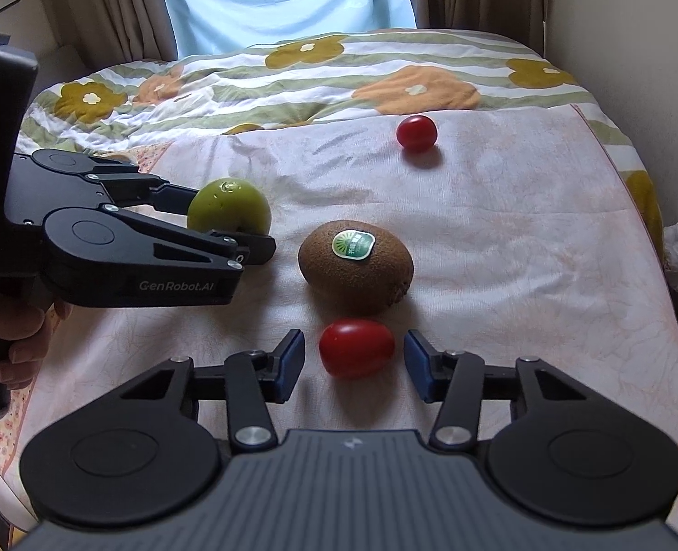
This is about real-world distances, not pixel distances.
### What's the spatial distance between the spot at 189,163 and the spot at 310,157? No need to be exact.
131 mm

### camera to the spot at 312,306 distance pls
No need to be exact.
191 mm

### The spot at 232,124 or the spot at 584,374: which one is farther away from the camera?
The spot at 232,124

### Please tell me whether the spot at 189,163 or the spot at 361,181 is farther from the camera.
The spot at 189,163

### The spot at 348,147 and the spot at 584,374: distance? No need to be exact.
240 mm

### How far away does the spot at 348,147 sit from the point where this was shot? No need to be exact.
271 mm

